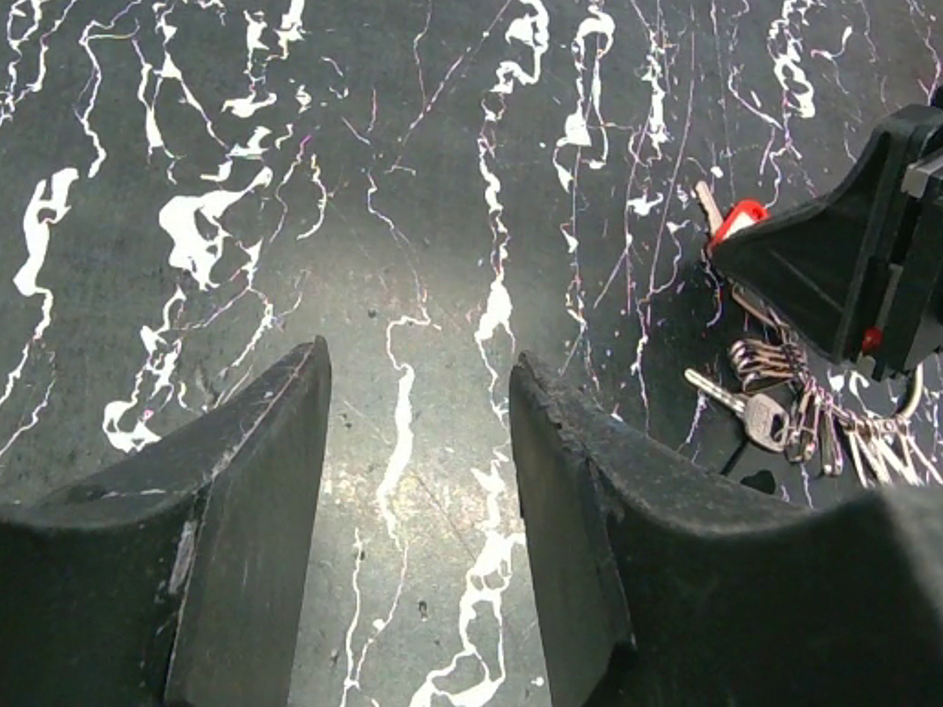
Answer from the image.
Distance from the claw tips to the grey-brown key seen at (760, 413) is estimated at 23 cm.
